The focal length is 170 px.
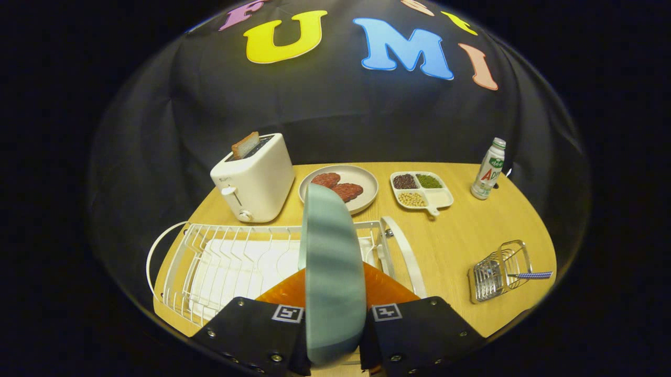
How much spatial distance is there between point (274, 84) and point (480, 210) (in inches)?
29.83

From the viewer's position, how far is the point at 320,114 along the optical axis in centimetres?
49.9

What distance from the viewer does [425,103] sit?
1.507 feet

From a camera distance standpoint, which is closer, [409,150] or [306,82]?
[306,82]

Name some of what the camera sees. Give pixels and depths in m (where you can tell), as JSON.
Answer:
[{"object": "pale green plate", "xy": [333, 272]}, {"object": "wooden table", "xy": [471, 230], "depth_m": 0.303}, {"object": "dish rack", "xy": [236, 256], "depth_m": 0.285}]

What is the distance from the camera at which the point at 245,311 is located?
2.14 inches

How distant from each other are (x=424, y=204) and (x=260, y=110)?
605 mm

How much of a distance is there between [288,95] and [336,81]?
162 millimetres

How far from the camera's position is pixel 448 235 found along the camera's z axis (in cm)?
30.5

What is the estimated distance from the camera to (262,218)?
13.78 inches

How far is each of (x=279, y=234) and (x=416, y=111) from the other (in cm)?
59.4

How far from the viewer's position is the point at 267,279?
0.25 metres

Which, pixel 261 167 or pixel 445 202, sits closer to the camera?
pixel 261 167

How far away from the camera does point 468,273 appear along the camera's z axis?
0.22 metres

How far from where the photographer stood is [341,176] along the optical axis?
0.50 metres

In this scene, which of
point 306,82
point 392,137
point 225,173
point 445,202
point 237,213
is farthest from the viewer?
point 392,137

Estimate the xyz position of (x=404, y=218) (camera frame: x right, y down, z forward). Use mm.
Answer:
(148, 59, 368)

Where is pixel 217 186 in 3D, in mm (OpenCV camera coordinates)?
(-252, -22, 289)
